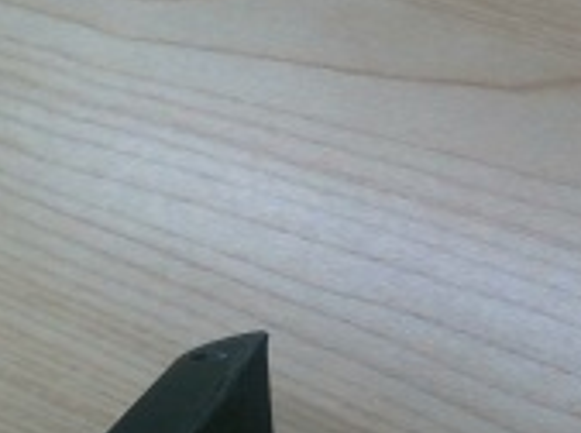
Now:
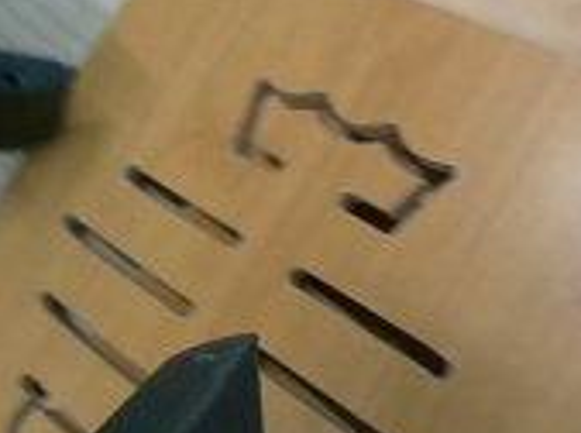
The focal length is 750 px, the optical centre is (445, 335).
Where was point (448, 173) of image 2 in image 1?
out of view
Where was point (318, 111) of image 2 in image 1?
out of view
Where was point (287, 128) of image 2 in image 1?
out of view
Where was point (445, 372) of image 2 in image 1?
out of view
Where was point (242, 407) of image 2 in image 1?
on the gripper
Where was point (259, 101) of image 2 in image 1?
out of view
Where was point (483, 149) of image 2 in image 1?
out of view
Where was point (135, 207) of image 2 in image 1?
out of view
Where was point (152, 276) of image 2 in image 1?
out of view
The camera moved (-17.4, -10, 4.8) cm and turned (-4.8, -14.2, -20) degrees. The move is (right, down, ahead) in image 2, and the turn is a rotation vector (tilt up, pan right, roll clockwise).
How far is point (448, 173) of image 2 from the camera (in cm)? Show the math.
In image 1: out of view, so can't triangulate
Depth ≈ 13.2 cm
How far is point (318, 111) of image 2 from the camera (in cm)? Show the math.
In image 1: out of view, so can't triangulate
Depth ≈ 13.9 cm
